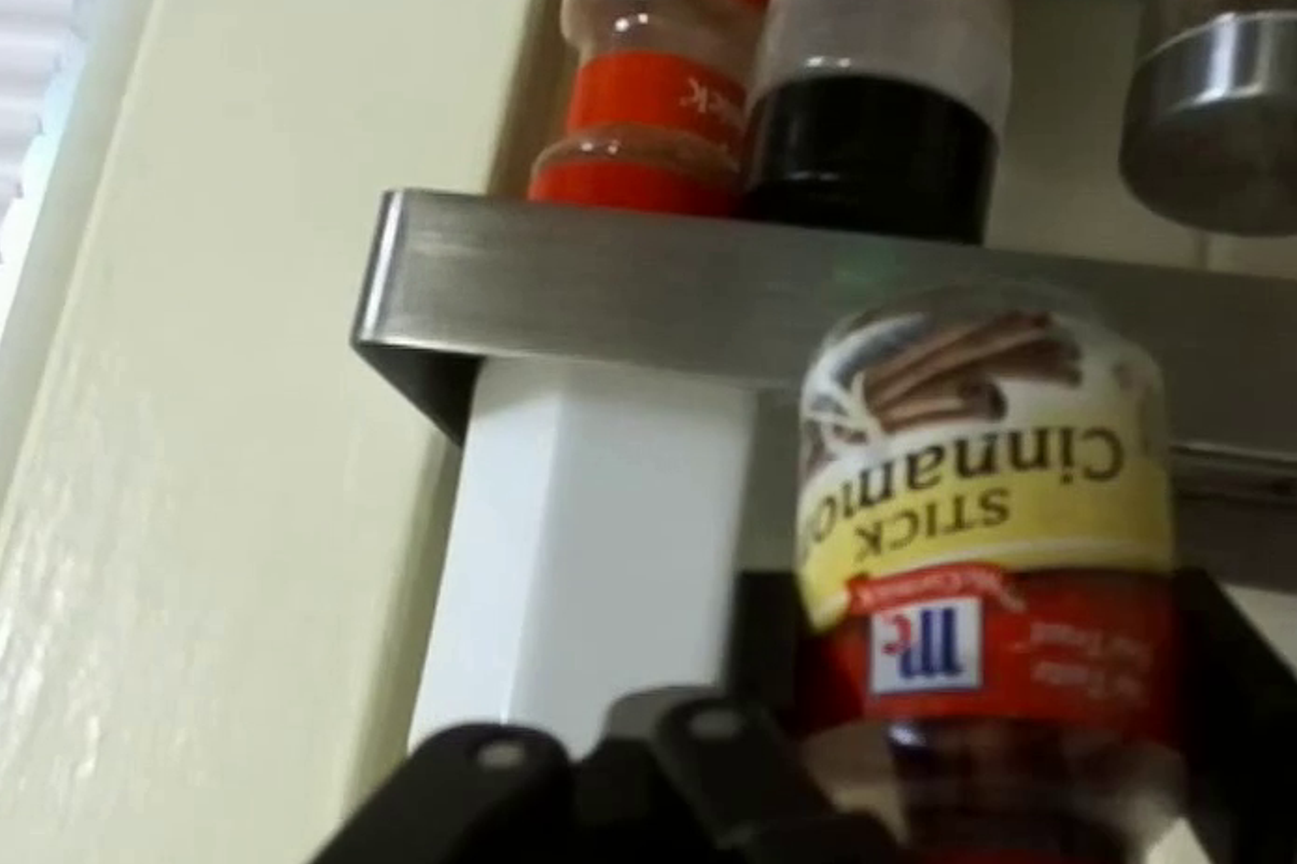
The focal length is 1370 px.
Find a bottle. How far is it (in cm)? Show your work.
Pixel: (879, 79)
Opposite edges: (769, 11), (1010, 41)
Apparent size = √((1010 - 769)² + (41 - 11)²) = 243 px
Actual size ≈ 4.0 cm
Distance from the camera = focal length × actual size / apparent size = 1370 × 4.0 / 243 = 22.6 cm
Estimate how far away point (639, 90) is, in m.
0.246
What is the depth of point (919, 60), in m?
0.219
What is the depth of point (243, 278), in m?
0.272
